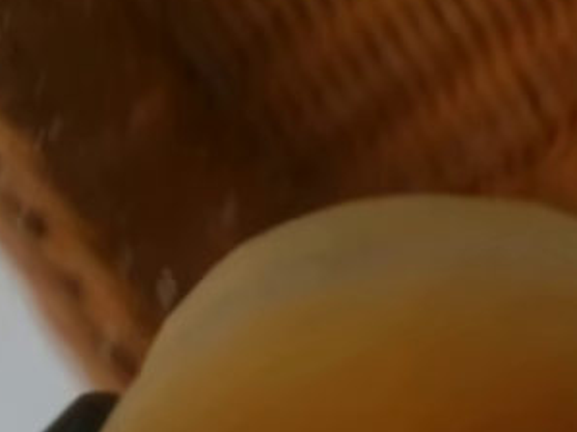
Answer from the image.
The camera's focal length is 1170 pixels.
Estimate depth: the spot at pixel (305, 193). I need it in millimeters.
I'd say 239 mm.
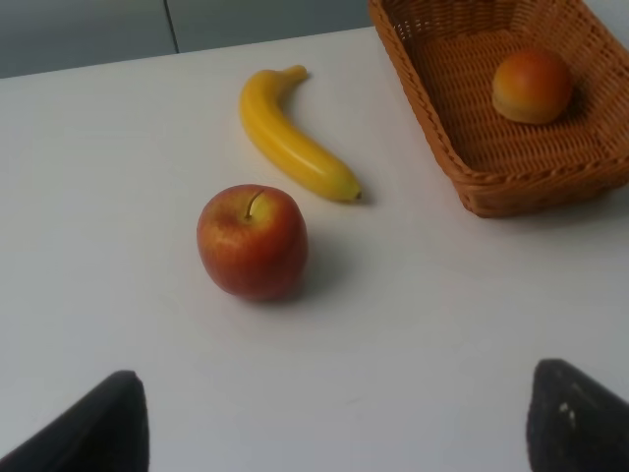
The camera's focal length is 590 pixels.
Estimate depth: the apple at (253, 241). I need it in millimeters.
I'd say 406 mm.
